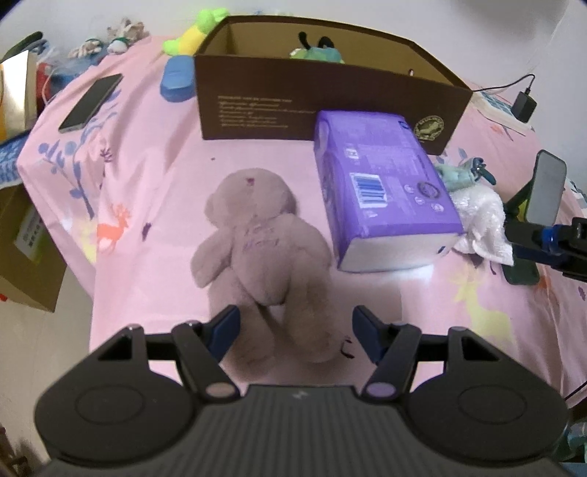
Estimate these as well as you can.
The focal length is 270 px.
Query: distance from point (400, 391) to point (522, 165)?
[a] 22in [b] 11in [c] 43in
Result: [a]
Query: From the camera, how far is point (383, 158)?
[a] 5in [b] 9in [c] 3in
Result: [b]
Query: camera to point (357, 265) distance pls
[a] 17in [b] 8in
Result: [b]
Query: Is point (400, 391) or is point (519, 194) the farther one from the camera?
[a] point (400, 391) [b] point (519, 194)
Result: [b]
